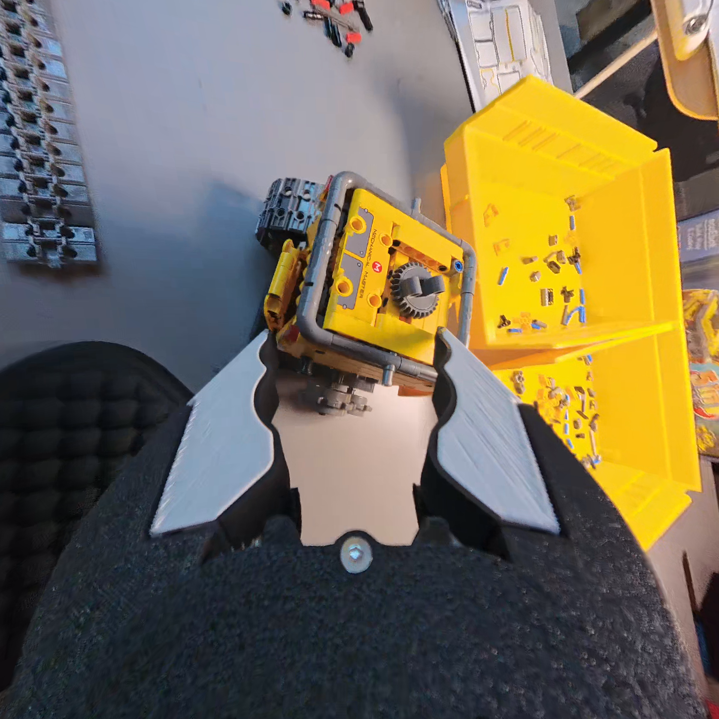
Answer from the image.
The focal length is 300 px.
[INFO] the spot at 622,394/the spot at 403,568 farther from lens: the spot at 622,394
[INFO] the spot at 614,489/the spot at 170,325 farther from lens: the spot at 614,489
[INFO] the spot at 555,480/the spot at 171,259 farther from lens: the spot at 171,259
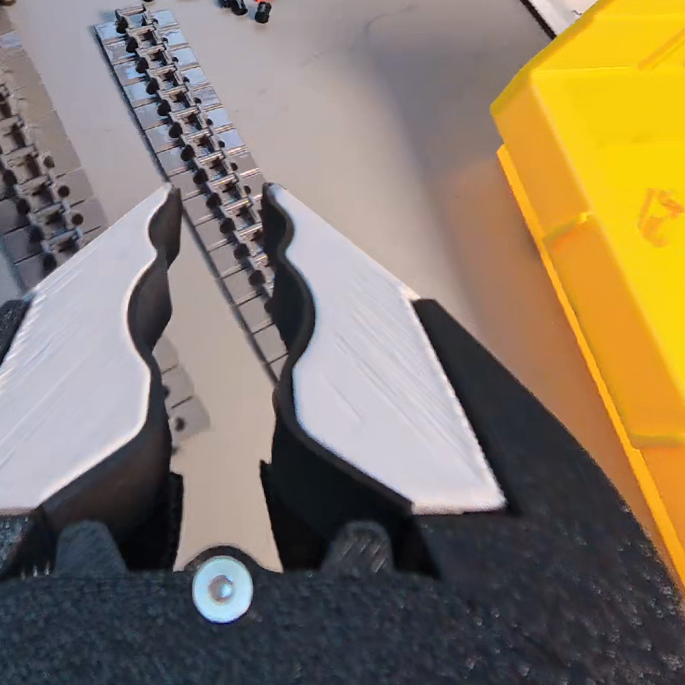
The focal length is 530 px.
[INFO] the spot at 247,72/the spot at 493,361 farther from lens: the spot at 247,72
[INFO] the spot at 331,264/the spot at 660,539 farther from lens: the spot at 660,539
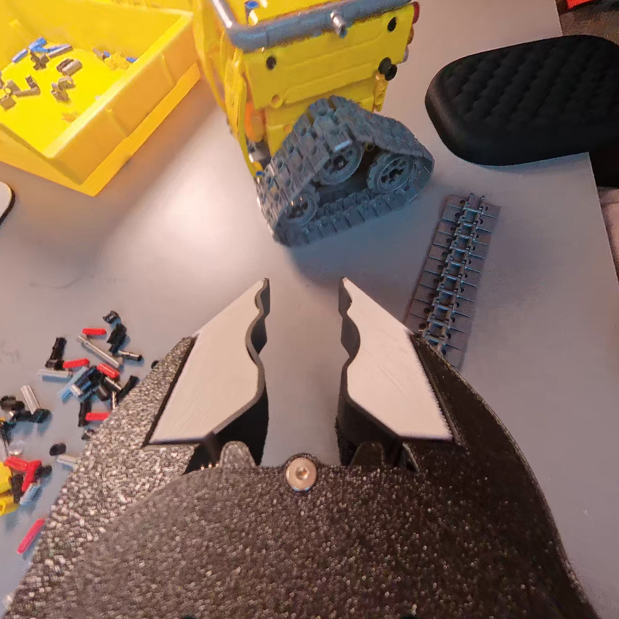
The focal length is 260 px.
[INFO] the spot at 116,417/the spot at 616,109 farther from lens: the spot at 616,109
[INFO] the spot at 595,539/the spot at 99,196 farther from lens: the spot at 99,196
